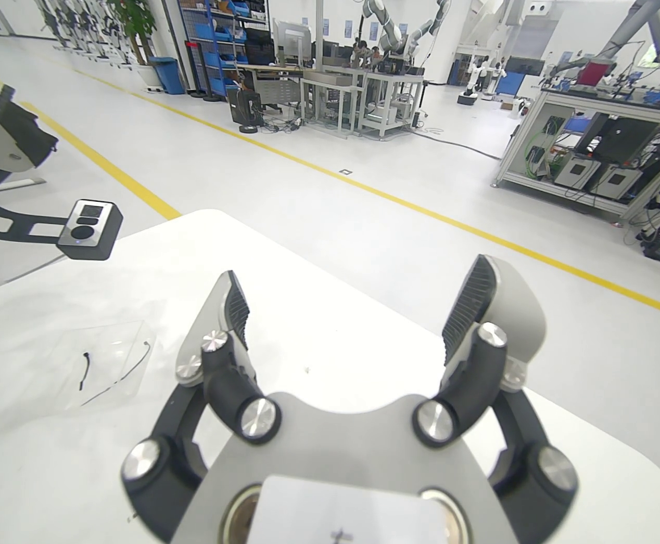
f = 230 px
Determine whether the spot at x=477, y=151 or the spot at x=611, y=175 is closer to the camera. The spot at x=611, y=175
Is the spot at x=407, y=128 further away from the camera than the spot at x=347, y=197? Yes
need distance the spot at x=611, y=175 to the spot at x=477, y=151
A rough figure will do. 1.7 metres
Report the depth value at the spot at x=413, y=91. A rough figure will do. 4.0 metres
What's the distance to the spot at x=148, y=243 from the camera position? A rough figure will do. 0.6 metres
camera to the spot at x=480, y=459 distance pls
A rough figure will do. 0.3 metres
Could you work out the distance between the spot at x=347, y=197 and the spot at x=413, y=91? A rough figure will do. 3.6 metres
